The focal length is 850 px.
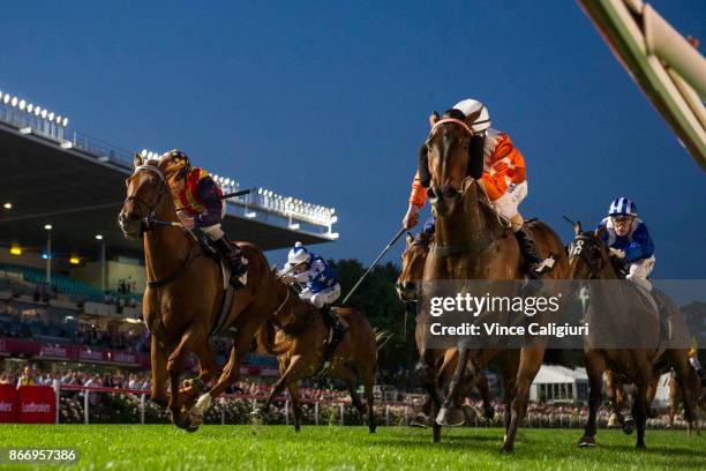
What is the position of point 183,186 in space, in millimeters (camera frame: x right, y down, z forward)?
(-1992, -578, 10070)

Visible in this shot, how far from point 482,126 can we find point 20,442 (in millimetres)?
5151

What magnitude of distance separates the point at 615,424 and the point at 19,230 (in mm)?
49055

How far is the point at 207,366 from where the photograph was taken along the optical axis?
32.0 ft

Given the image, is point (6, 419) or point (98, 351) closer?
point (6, 419)

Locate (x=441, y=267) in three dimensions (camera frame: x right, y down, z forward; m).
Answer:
(0.82, 0.29, 7.91)

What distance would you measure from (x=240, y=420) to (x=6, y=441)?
1757cm

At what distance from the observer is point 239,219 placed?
57750mm

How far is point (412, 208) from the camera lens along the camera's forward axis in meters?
9.57

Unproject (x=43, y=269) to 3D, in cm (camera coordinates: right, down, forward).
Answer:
(-2343, 257, 6462)

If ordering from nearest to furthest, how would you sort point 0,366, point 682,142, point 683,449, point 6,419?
1. point 682,142
2. point 683,449
3. point 6,419
4. point 0,366

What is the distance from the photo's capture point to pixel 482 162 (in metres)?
7.41

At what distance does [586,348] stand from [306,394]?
68.6 feet

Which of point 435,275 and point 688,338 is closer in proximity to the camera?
point 435,275

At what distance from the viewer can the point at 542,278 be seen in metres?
8.49

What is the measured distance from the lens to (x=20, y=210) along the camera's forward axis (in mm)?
53938

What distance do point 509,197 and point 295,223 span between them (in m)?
59.1

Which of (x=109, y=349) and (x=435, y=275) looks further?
(x=109, y=349)

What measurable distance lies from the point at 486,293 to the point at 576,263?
362cm

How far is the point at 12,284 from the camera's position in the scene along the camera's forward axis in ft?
161

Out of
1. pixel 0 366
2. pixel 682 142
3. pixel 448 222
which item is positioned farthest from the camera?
pixel 0 366

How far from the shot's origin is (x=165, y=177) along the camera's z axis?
30.6 feet

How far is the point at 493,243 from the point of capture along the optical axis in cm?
782
